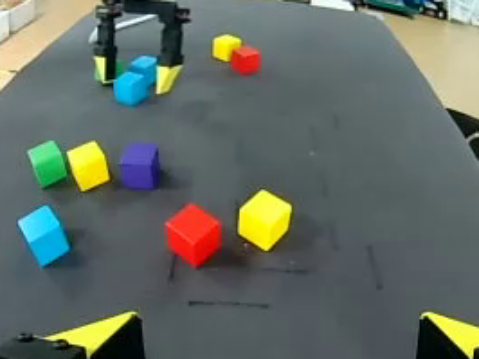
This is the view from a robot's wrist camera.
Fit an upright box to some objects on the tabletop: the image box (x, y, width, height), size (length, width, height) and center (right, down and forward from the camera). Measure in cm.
red cube: [166, 204, 57, 63], [3.4, 3.1, 3.0], [-3.5, 4.5, 29.0] cm
yellow cube: [238, 189, 54, 62], [3.4, 3.1, 3.1], [2.0, 3.5, 30.5] cm

